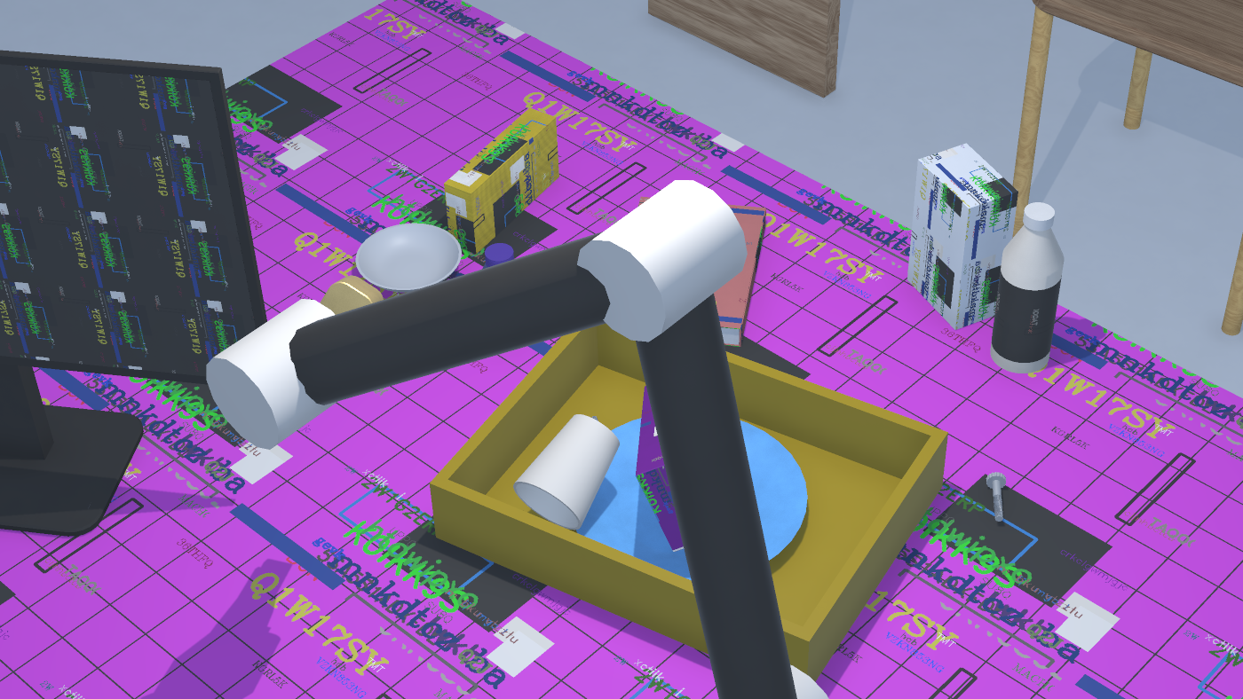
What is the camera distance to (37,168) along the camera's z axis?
5.998 ft

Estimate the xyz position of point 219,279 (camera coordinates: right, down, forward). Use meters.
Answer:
(-0.362, -0.063, 1.881)

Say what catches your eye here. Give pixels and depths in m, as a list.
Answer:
- bottle (1027, 294): 2.106 m
- cup (569, 472): 1.959 m

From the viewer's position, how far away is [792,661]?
6.058ft

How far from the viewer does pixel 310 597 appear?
196.9cm

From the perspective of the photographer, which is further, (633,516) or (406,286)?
(406,286)

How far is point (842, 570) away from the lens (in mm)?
1878

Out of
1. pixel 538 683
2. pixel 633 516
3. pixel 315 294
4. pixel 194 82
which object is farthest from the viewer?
pixel 315 294

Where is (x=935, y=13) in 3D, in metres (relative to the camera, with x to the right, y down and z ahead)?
(0.580, -0.621, 3.852)

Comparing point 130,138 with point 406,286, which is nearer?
point 130,138

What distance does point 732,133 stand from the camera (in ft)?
11.768

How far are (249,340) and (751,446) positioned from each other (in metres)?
0.660

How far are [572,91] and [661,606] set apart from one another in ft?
2.897

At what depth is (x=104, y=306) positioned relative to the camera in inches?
75.91

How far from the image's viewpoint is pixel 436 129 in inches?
99.48

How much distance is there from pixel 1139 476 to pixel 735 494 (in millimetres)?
663

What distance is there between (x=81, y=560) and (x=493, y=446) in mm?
411

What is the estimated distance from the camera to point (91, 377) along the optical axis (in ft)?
7.242
